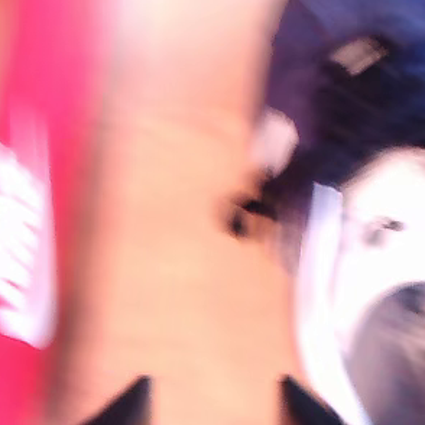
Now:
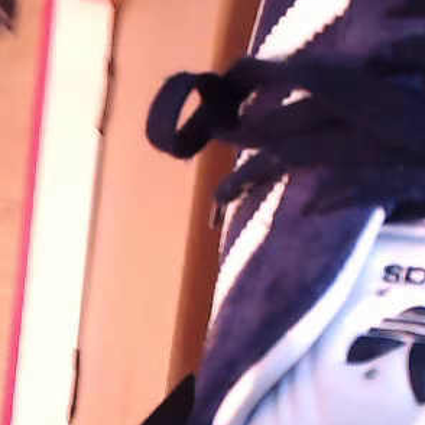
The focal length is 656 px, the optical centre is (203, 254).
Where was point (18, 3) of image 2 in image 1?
out of view
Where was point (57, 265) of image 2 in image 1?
out of view
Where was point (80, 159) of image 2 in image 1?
out of view
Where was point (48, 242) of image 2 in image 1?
out of view
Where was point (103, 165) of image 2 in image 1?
out of view
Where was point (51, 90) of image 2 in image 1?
out of view
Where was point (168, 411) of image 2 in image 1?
on the gripper
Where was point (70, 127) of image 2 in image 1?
out of view
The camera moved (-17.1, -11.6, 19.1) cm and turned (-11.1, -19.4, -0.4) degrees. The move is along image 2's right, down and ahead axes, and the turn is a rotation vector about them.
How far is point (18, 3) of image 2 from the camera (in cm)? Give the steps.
Same point in image 1: out of view, so can't triangulate
Depth by eye ≈ 50.3 cm
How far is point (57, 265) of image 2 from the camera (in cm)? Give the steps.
Same point in image 1: out of view, so can't triangulate
Depth by eye ≈ 42.1 cm
